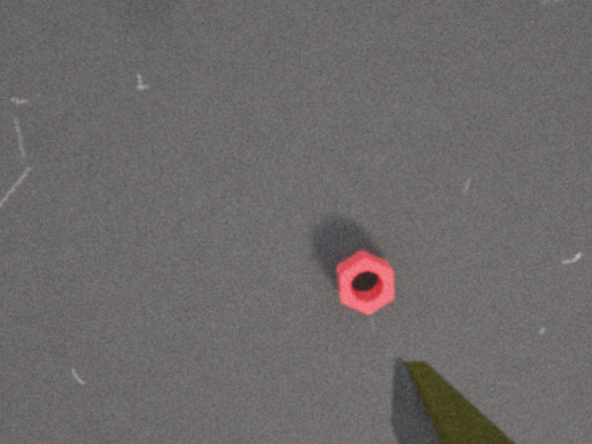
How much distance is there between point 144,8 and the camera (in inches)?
5.80

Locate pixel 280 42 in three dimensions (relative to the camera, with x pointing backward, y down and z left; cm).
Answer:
(-15.1, -4.3, 0.4)

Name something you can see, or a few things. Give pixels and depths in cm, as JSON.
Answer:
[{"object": "nut", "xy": [373, 295], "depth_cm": 16.6}]

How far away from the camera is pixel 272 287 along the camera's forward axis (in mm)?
168

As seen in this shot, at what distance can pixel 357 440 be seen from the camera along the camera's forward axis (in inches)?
7.16

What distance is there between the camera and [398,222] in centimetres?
16.5

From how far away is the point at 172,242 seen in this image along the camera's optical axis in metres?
0.16

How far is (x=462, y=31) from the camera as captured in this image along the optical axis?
153 mm

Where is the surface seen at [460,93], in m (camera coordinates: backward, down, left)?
(-0.157, -0.032, -0.040)

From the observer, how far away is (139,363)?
0.567 ft

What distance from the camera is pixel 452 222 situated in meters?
0.17
